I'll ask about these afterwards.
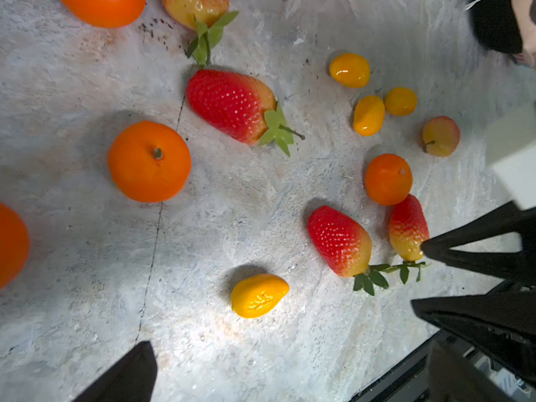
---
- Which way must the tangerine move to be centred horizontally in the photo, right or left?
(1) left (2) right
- (2) right
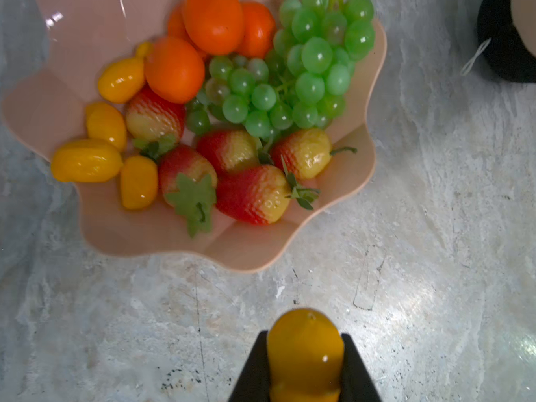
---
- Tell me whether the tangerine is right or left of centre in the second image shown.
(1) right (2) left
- (2) left
